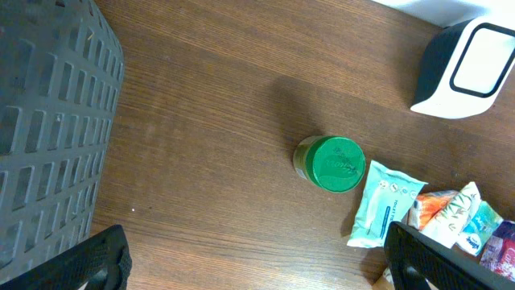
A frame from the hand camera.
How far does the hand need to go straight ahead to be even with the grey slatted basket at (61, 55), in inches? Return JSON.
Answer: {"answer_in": 4.5}
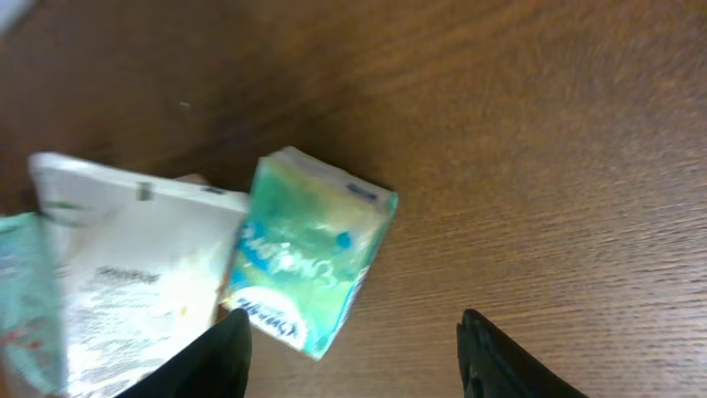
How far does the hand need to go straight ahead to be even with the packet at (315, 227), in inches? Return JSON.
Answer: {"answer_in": 1.6}
